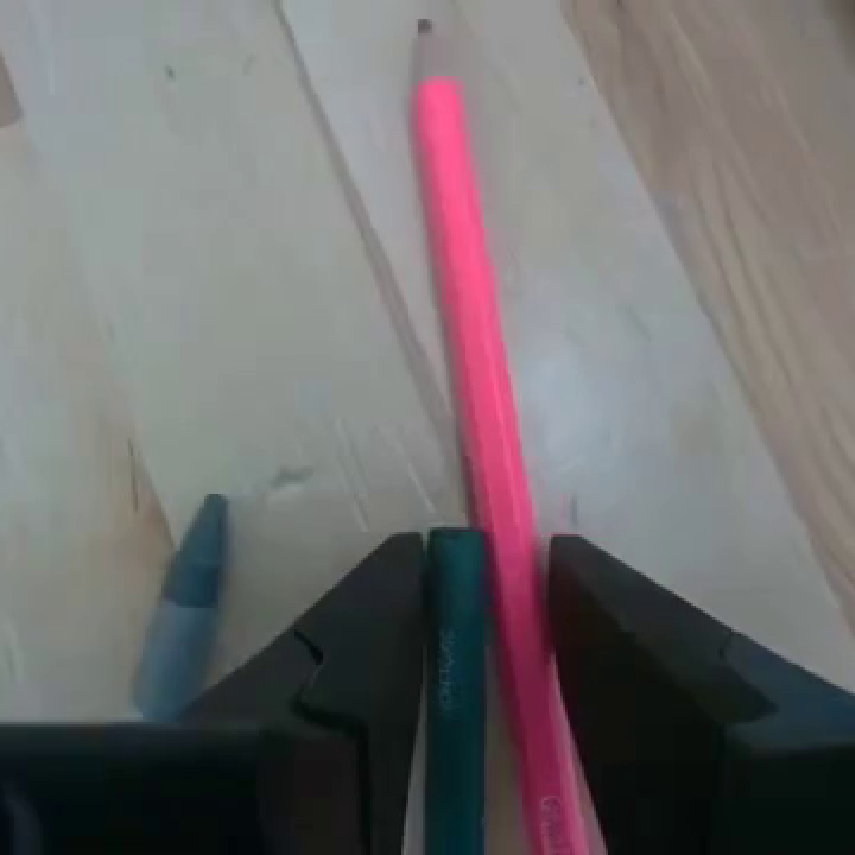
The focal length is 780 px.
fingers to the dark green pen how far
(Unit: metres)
Around 0.011 m to the dark green pen.
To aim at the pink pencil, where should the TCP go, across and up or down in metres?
Move 0.001 m to the left and 0.024 m up to align with the pink pencil.
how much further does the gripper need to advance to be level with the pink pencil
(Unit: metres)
0.010 m or so.
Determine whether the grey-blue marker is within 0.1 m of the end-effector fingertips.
yes
